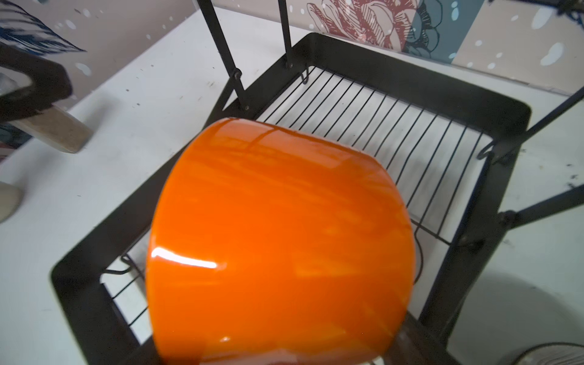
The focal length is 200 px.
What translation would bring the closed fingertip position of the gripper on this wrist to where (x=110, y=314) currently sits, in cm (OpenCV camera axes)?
(-18.8, 8.2, 12.0)

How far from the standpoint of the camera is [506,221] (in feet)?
0.432

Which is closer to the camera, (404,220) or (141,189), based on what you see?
(404,220)

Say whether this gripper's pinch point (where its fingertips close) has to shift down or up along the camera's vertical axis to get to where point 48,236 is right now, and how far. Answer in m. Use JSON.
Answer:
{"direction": "down", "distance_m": 0.024}

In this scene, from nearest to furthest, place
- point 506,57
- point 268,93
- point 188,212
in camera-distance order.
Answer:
point 188,212, point 268,93, point 506,57

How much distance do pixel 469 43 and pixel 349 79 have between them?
215 mm

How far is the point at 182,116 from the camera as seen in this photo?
1.198ft

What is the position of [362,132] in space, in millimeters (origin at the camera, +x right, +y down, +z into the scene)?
(96, -59, 277)

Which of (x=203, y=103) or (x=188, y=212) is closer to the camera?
(x=188, y=212)

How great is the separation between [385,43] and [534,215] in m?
0.401

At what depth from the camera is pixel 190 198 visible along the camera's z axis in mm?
57

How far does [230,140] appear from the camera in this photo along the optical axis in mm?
70

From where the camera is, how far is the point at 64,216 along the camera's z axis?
29.7 cm

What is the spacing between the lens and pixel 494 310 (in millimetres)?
193

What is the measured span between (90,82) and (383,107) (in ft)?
2.075

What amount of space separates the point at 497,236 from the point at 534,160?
0.682ft

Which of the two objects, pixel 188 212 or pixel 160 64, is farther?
pixel 160 64

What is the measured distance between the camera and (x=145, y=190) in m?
0.223

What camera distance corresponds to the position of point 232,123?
0.078 metres

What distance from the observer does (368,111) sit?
294 millimetres

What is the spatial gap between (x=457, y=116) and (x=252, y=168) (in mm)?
308

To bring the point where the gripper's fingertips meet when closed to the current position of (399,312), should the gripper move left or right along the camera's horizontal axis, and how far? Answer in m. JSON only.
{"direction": "right", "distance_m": 0.035}

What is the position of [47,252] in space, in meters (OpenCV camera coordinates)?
(-0.326, 0.092, 0.274)

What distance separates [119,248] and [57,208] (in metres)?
0.168

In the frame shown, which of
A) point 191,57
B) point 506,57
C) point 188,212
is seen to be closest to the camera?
point 188,212

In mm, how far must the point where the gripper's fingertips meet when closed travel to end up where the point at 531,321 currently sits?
249

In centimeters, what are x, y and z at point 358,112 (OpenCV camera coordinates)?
(9.7, -9.0, 29.4)
